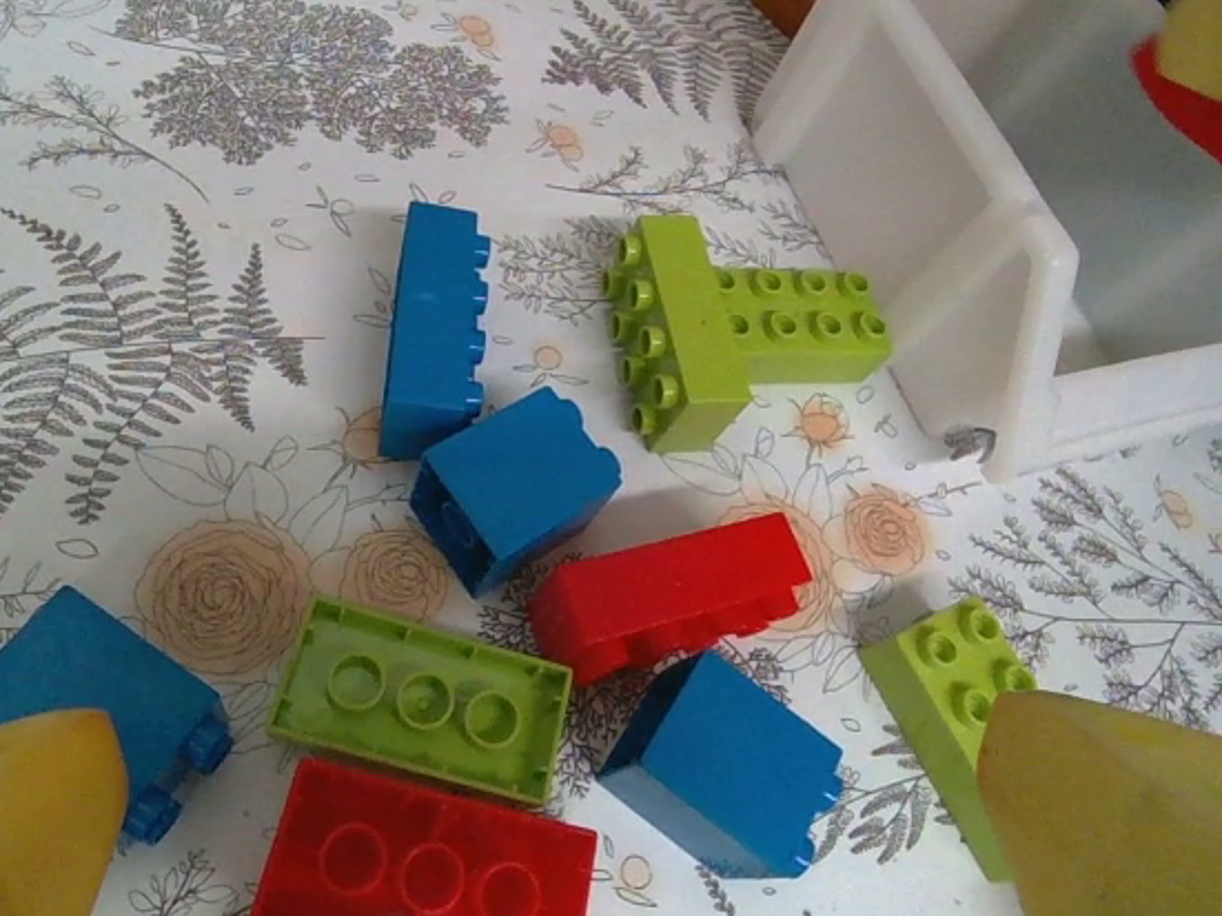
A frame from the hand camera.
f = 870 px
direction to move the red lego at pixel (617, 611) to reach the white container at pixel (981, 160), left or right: right
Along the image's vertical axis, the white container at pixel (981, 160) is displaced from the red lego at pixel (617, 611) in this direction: up.
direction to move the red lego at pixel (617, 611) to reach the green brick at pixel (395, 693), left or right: left
